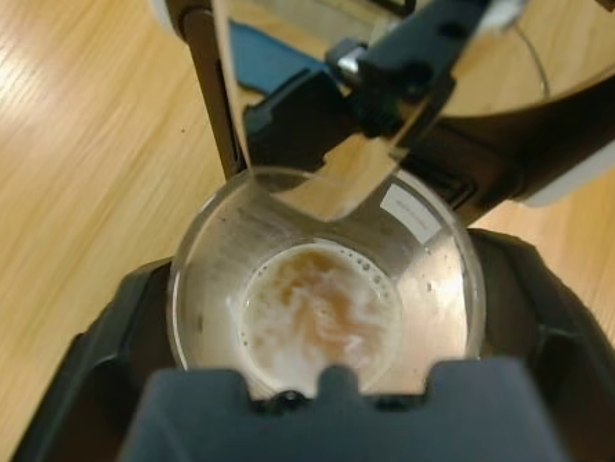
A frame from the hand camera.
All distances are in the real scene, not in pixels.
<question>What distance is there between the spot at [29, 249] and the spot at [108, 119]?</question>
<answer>roughly 7.4 centimetres</answer>
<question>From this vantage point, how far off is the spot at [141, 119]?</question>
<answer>roughly 21.9 centimetres</answer>
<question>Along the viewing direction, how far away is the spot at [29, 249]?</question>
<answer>roughly 19.3 centimetres</answer>
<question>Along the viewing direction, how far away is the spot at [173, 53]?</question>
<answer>roughly 23.3 centimetres</answer>
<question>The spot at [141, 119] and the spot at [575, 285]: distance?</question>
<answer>roughly 24.3 centimetres</answer>
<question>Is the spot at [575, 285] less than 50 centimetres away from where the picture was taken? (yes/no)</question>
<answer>yes</answer>
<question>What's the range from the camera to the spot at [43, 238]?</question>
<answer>roughly 19.5 centimetres</answer>
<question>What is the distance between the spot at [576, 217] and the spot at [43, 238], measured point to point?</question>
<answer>roughly 27.5 centimetres</answer>
